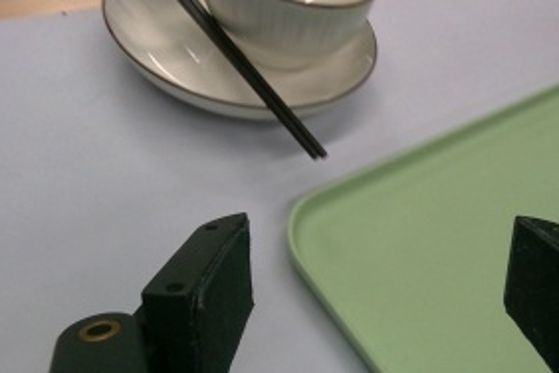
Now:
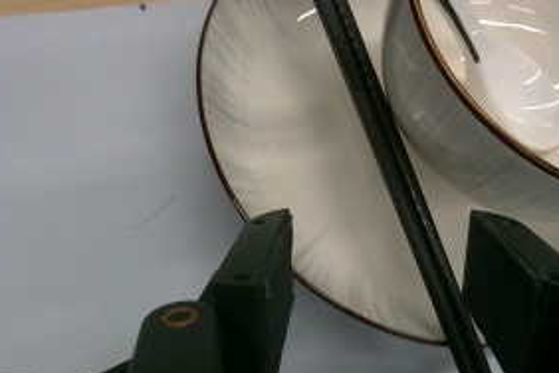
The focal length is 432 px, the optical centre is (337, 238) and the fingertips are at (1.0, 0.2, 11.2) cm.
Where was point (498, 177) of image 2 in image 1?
[286, 26]
